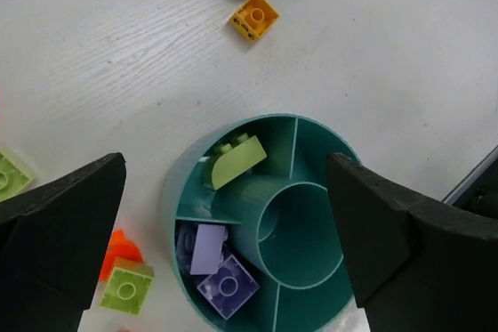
direction to move the lime green brick at pixel <1, 176> to reach the purple brick at pixel <227, 289>, left or right: right
Along the image's vertical axis, the lime green brick at pixel <1, 176> is displaced from the purple brick at pixel <227, 289> in this direction: up.
